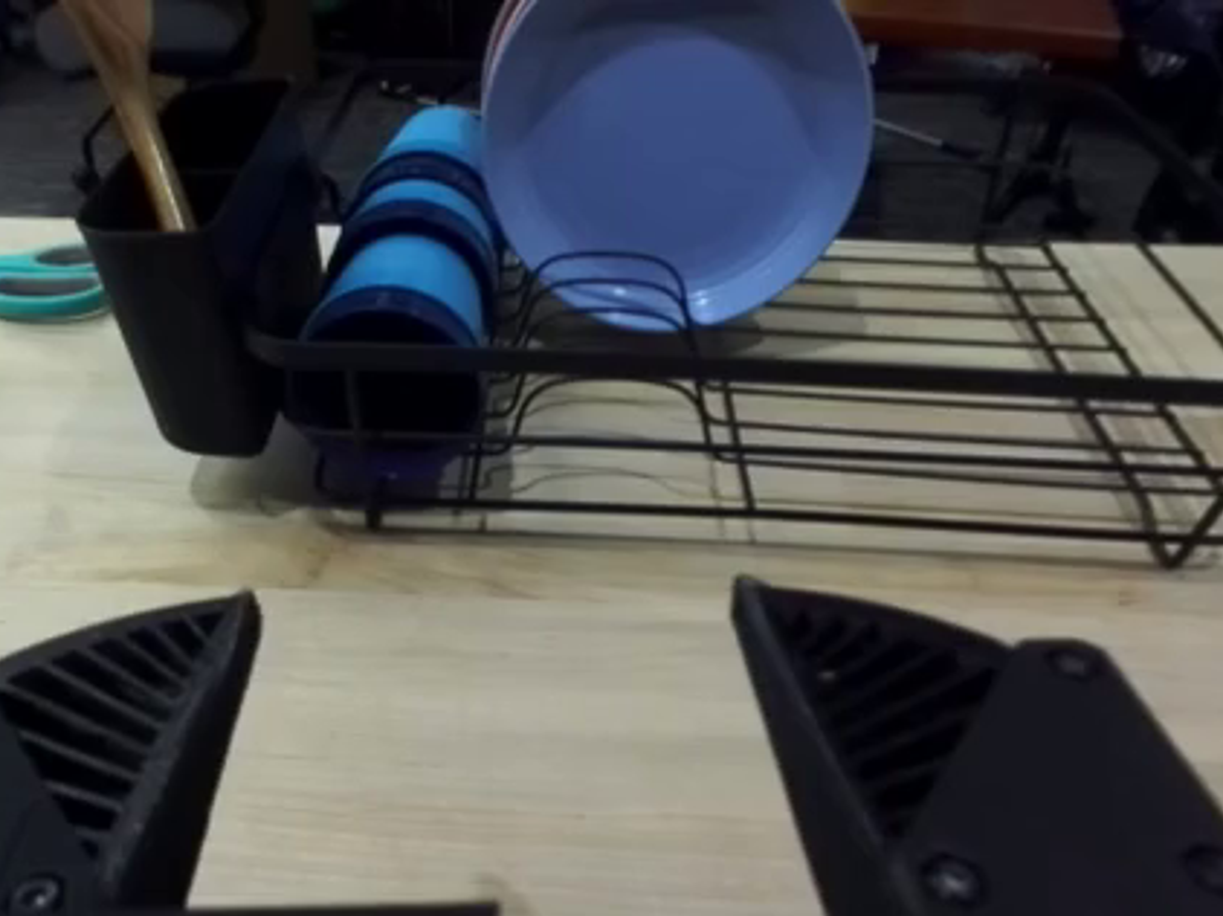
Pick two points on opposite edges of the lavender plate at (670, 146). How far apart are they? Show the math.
Actual size ≈ 17.8 cm
Opposite edges: (473, 166), (865, 166)
Size in the image = 865 - 473 = 392 px
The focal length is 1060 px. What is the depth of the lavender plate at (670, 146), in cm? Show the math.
Distance = focal length × actual size / size in the image = 1060 × 17.8 / 392 = 48.1 cm
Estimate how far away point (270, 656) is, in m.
0.377
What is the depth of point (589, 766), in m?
0.340
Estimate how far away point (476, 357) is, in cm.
35.5
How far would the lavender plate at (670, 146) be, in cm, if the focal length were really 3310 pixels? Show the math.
Distance = focal length × actual size / size in the image = 3310 × 17.8 / 392 = 150.3 cm
